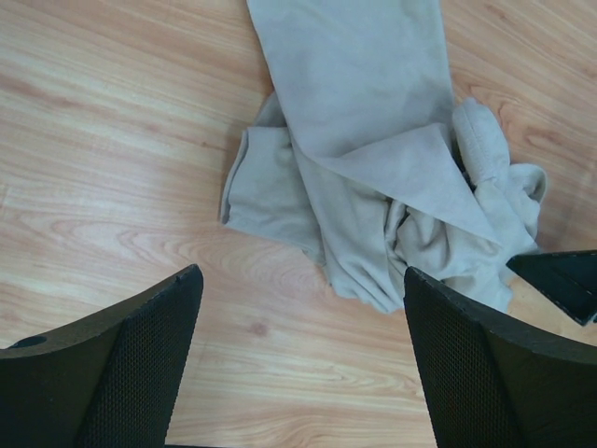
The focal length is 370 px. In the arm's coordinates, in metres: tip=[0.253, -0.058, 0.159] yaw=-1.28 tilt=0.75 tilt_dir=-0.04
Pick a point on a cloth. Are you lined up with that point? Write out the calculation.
Cloth: at (347, 173)
Going straight down, the gripper lands at: (249, 224)
Gap right in the image ~ 0.066 m
Gap up in the image ~ 0.041 m
Image right, in the arm's axes = (cos(yaw), sin(yaw)) = (cos(-1.28), sin(-1.28)) = (0.287, -0.958)
Image up, in the arm's axes = (-sin(yaw), cos(yaw)) = (0.958, 0.287)
Move = gap right * image right + gap up * image up = 0.066 * (0.287, -0.958) + 0.041 * (0.958, 0.287) = (0.058, -0.051) m
Goal = tip + move = (0.253, -0.058) + (0.058, -0.051) = (0.311, -0.109) m
Distance to move = sqrt(0.058**2 + (-0.051)**2) = 0.077 m
Lined up (within 0.02 m)? 0.077 >= 0.02, so no
